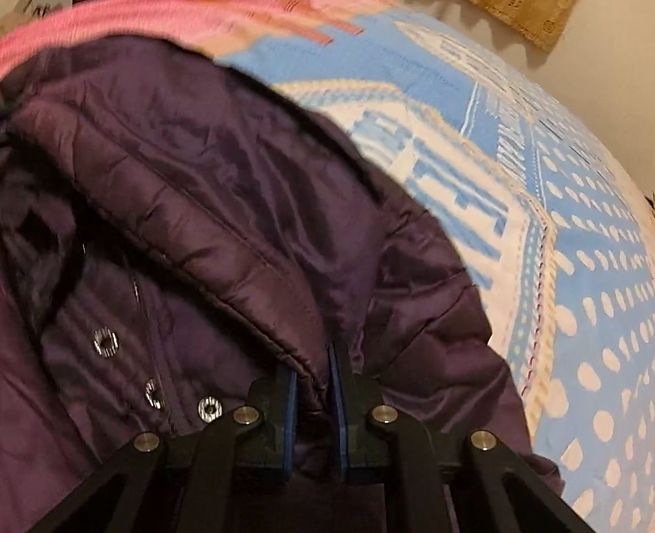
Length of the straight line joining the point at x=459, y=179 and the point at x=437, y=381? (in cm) approx 19.4 centimeters
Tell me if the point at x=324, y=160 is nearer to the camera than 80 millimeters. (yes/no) No
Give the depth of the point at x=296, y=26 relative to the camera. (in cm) 36.3 centimeters.
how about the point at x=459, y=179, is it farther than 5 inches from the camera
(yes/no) Yes
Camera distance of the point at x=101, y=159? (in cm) The point at x=101, y=159 sits about 10.4 centimeters away.
